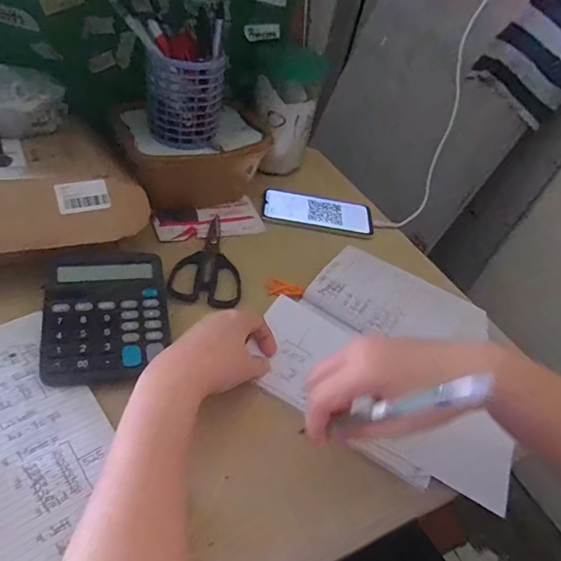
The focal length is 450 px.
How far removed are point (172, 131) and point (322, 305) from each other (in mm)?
277

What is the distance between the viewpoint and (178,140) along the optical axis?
1.820 feet

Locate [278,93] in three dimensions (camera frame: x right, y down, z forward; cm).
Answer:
(-0.3, -25.9, 64.5)

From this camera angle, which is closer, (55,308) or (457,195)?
(55,308)

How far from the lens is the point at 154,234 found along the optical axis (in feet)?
1.856

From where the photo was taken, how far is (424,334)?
1.631 ft

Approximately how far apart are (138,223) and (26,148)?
0.150 m

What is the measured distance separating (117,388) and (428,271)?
0.432 meters

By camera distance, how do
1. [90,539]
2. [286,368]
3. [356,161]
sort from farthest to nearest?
[356,161], [286,368], [90,539]

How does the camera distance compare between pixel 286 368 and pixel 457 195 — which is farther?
pixel 457 195

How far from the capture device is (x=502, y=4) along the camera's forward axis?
96.3 centimetres

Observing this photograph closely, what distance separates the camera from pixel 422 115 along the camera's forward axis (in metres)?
1.142

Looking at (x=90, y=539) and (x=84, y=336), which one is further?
(x=84, y=336)

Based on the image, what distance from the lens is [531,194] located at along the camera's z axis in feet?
3.496

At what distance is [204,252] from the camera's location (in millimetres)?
555

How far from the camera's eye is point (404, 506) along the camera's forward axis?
408 millimetres

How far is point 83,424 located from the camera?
1.211 ft

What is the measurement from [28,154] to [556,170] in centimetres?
100.7

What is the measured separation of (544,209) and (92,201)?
1264mm

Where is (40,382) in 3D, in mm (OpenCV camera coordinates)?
(-215, 91, 390)

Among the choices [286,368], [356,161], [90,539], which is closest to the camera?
[90,539]

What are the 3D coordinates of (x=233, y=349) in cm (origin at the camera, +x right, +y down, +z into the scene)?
(-4.1, 5.9, 38.5)

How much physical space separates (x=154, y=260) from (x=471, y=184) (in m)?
0.877
